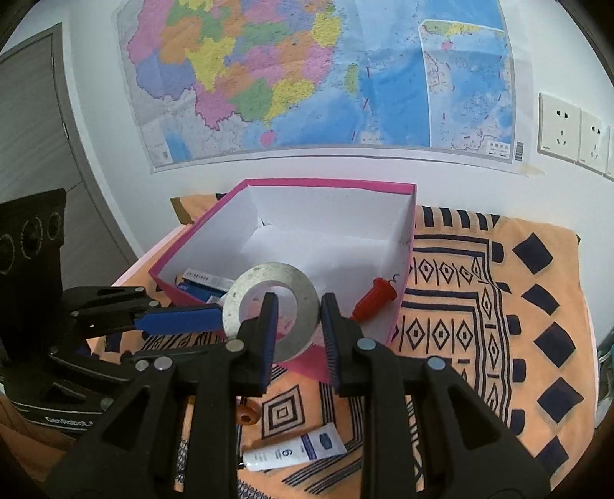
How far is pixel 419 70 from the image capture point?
0.215 m

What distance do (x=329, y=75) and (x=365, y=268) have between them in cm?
28.8

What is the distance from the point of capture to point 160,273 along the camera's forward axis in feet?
0.921

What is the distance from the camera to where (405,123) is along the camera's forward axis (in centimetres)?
27.3

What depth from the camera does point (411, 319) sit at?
0.251 meters

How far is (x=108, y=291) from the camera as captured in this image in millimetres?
131

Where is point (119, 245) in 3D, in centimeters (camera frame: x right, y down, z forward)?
(-111.9, 2.3, 117.1)

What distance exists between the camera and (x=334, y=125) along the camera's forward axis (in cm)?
32.7

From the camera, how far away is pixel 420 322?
9.63 inches

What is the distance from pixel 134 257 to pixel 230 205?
1.325 m

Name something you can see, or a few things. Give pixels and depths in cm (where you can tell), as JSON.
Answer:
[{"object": "grey ring", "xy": [307, 307]}, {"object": "patterned cloth", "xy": [479, 326], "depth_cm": 21.0}, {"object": "white tube", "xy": [296, 452]}, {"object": "red hook", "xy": [374, 298], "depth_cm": 26.4}]

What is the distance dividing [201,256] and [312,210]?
0.634 ft

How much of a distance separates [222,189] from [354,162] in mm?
334

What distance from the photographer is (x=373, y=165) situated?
1.108ft

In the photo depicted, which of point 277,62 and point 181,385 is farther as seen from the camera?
point 277,62

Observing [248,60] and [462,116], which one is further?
[248,60]

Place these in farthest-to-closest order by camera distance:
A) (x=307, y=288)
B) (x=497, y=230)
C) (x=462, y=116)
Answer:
(x=497, y=230) → (x=462, y=116) → (x=307, y=288)

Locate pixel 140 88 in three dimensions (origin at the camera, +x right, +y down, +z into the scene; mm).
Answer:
(-451, -438, 456)
